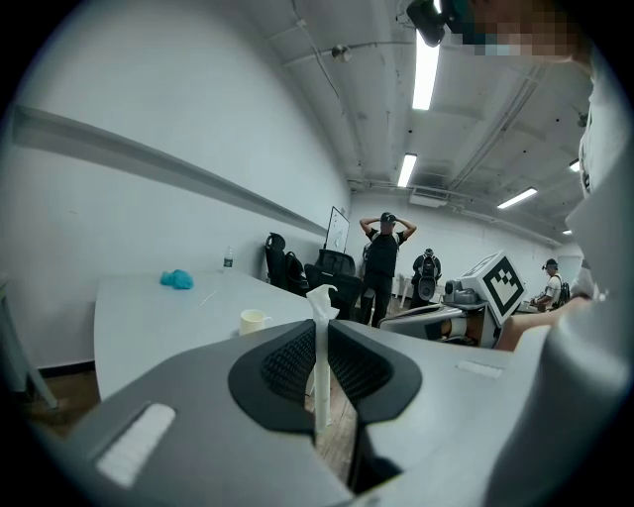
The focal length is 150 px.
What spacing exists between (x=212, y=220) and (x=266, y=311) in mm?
946

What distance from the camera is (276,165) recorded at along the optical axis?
148.1 cm

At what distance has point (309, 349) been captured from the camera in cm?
9.4

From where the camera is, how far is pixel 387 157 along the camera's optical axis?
9.426 feet

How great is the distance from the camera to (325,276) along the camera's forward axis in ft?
3.80

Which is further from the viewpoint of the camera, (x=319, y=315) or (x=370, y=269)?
(x=370, y=269)

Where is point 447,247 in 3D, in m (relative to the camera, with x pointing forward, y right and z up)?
(3.785, 3.966, 0.150)

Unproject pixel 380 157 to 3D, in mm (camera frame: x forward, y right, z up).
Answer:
(2939, 1414, 2150)

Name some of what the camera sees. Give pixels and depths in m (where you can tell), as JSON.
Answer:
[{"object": "thin white straw", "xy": [321, 382], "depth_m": 0.103}, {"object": "cup", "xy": [253, 321]}]

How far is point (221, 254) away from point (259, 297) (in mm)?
738

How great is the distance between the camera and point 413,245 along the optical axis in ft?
13.52

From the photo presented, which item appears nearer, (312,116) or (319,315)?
(319,315)

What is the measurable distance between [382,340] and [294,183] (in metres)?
2.05

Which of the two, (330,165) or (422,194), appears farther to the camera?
(422,194)

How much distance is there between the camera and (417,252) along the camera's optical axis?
4072 mm

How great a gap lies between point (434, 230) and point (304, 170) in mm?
4287

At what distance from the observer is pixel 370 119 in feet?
6.45

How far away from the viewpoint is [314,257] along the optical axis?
3.37 meters
